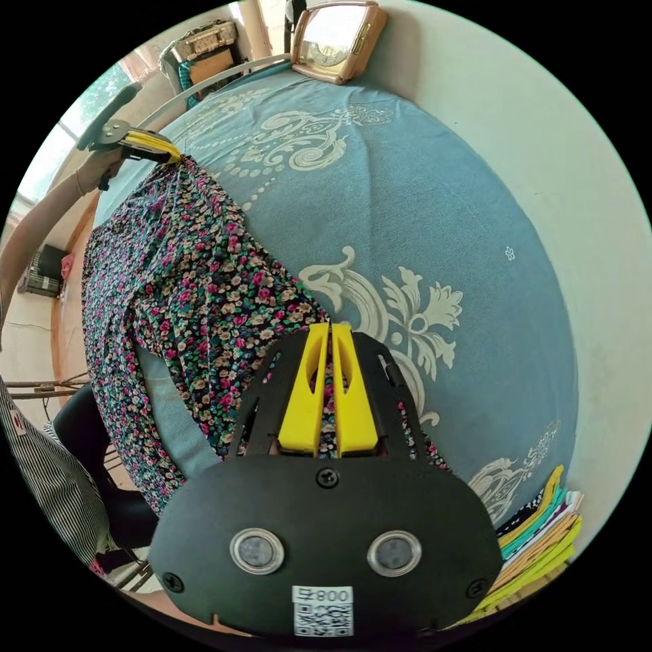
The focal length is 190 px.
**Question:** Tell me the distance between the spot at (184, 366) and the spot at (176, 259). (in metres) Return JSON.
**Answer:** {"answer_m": 0.128}

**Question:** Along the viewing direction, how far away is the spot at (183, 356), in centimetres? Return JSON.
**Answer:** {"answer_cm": 17.1}

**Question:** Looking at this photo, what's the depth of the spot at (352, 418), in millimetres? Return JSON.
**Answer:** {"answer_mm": 67}

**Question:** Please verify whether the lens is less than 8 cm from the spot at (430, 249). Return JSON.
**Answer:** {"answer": false}

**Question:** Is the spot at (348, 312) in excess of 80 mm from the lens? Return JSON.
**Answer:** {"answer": true}

